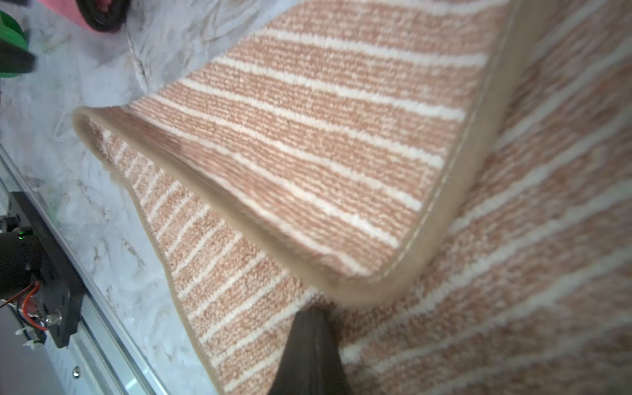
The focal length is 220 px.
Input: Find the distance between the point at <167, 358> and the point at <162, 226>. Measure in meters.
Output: About 0.084 meters, straight-line.
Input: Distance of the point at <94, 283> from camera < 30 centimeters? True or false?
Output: True.
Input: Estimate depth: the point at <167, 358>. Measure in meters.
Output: The depth is 0.150 meters.
